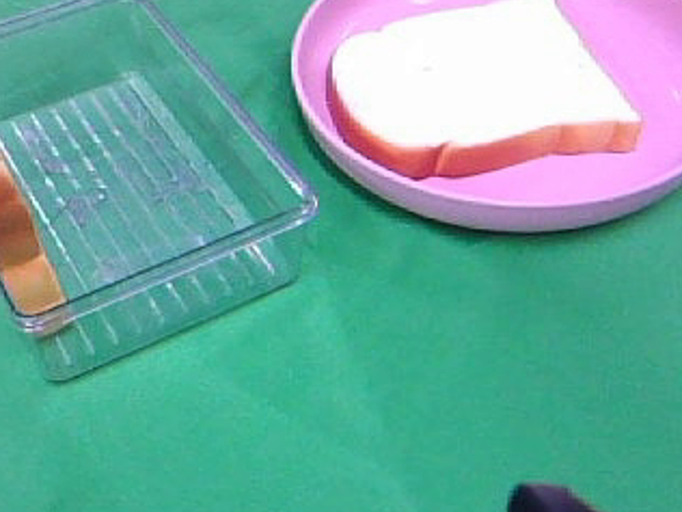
<question>Determine the additional camera distance of the spot at pixel x=560, y=11 over the spot at pixel x=42, y=402. (in inches) Just the number.</question>
<answer>5.8</answer>
<question>What is the depth value of the spot at pixel x=365, y=467? (in inches) Just the number.</question>
<answer>16.2</answer>
<question>Quick one: depth of the spot at pixel x=337, y=197? (in inches) Just the number.</question>
<answer>20.1</answer>
<question>The spot at pixel x=65, y=48 — depth? (in inches) Just the number.</question>
<answer>21.4</answer>
<question>Estimate how far from the lens the spot at pixel x=171, y=236 is. (in inches) Just the number.</question>
<answer>19.2</answer>
<question>Depth estimate for the spot at pixel x=37, y=459, please. (in inches) Just the number.</question>
<answer>16.0</answer>
<question>Please determine how far apart the spot at pixel x=337, y=197 and the spot at pixel x=37, y=459 are. (in inches) Just the number.</question>
<answer>7.5</answer>
<question>If you stretched a string from the spot at pixel x=365, y=467 straight to the spot at pixel x=171, y=236, how long would it be? (in inches) Just the number.</question>
<answer>5.8</answer>
